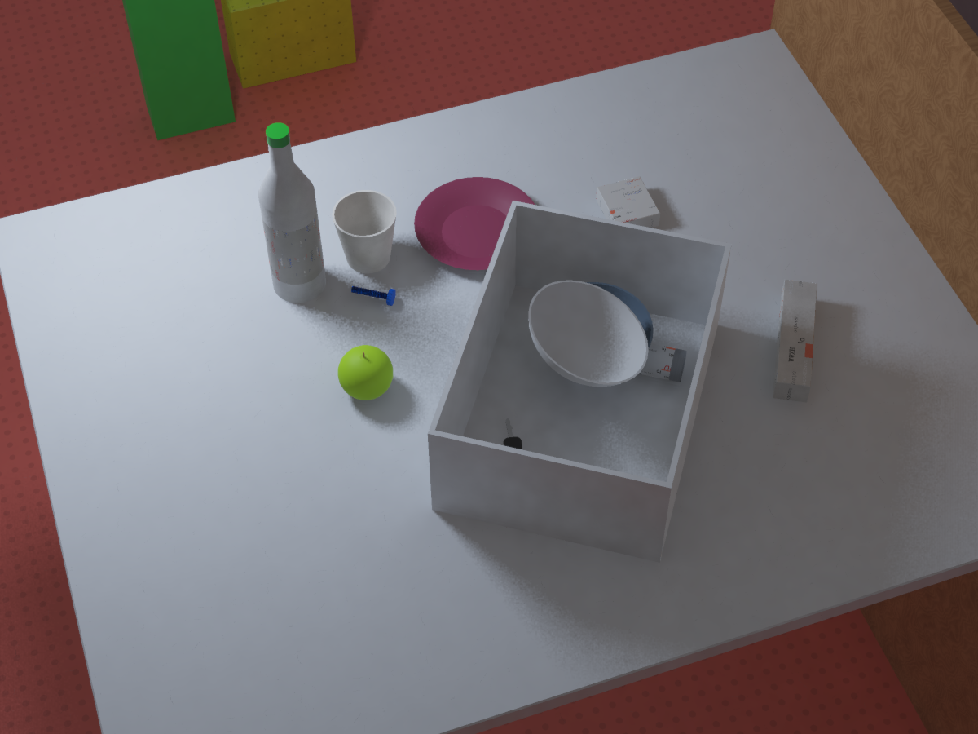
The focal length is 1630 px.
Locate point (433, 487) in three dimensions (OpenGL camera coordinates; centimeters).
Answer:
(-7.0, -15.2, -206.6)

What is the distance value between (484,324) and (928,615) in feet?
3.383

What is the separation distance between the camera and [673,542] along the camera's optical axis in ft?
6.818

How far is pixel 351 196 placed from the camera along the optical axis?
2328 mm

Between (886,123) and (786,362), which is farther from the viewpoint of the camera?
(886,123)

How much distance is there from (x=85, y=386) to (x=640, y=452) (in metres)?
0.761

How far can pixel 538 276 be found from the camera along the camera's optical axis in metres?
2.308

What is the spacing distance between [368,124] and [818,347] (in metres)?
1.754

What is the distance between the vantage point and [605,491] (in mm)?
1968

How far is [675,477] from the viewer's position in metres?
1.971

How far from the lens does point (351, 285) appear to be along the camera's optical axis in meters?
2.343

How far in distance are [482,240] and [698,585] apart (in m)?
0.634

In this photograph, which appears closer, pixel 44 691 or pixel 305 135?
pixel 44 691

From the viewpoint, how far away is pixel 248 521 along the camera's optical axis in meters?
2.100

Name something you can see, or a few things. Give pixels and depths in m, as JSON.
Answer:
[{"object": "plate", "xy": [465, 220], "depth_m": 2.413}, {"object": "key", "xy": [511, 438], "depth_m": 2.170}]

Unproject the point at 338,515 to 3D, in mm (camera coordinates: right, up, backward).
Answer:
(-194, -192, -2105)

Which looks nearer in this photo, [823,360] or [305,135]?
[823,360]

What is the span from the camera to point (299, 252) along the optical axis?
2240 mm
